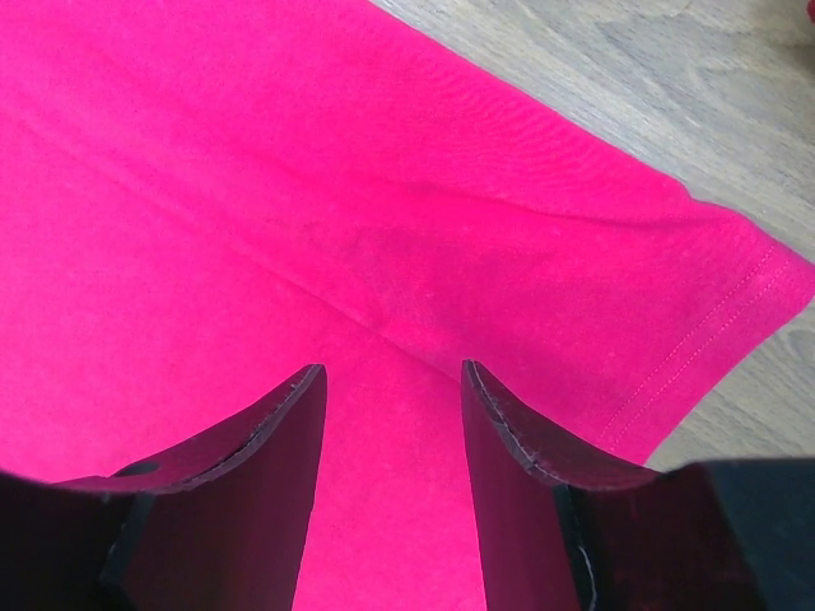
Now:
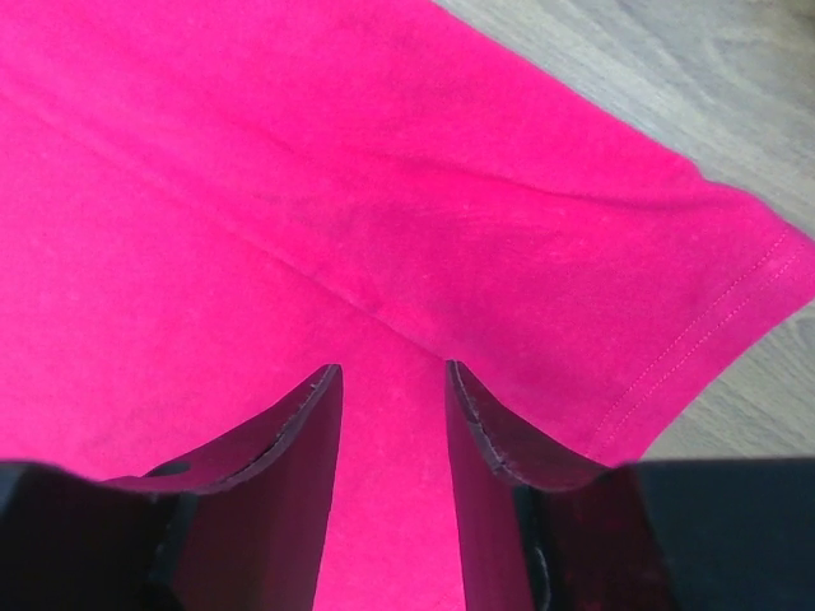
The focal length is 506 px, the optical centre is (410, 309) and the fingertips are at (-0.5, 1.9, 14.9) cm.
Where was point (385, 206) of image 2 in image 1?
[389, 229]
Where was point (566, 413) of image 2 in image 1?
[567, 425]
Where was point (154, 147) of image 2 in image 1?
[171, 176]
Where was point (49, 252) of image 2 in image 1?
[70, 276]
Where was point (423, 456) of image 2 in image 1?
[429, 469]
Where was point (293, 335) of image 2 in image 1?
[302, 352]
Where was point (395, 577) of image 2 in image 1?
[404, 591]
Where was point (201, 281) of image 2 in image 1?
[215, 302]
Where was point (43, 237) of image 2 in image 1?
[66, 262]
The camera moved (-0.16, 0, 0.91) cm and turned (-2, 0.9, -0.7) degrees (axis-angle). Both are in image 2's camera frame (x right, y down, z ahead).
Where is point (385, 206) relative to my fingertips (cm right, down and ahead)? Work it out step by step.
Match in image 1: (389, 229)
Lens distortion: small
Without the rotation = (389, 229) rotated by (2, -0.9, 0.7) degrees = (382, 210)
Disparity in y = 210 - 206 = 4 px, too small to triangulate
Estimated depth: about 20.4 cm
Right of the camera = (x - centre x) * depth / focal length = (385 - 410) * 20.4 / 506 = -1.0 cm
Down from the camera = (y - centre y) * depth / focal length = (206 - 309) * 20.4 / 506 = -4.2 cm
Offset = (right, down, depth) - fingertips = (-1.0, -4.2, 20.4) - (-0.5, 1.9, 14.9) = (-0.5, -6.1, 5.5) cm
If I closed now, would that point be between the fingertips? no
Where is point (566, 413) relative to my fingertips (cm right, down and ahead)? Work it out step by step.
Match in image 1: (567, 425)
Lens distortion: small, but the parallax is too slight for a reliable depth
Estimated depth: about 21.9 cm
Right of the camera = (x - centre x) * depth / focal length = (566 - 410) * 21.9 / 506 = 6.8 cm
Down from the camera = (y - centre y) * depth / focal length = (413 - 309) * 21.9 / 506 = 4.5 cm
Offset = (right, down, depth) - fingertips = (6.8, 4.5, 21.9) - (-0.5, 1.9, 14.9) = (7.3, 2.6, 7.0) cm
If I closed now, would that point be between the fingertips? no
